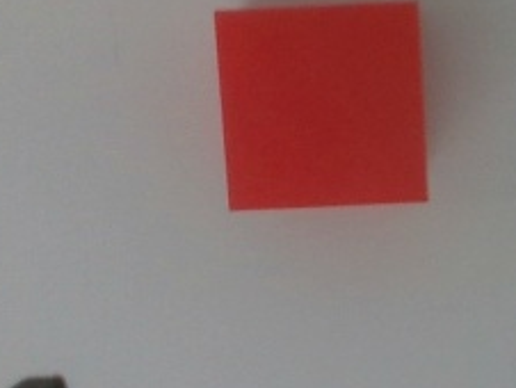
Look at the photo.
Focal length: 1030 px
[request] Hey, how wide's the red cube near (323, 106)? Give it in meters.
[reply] 0.048 meters.
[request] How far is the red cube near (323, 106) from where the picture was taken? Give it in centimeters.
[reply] 24.5 centimeters.
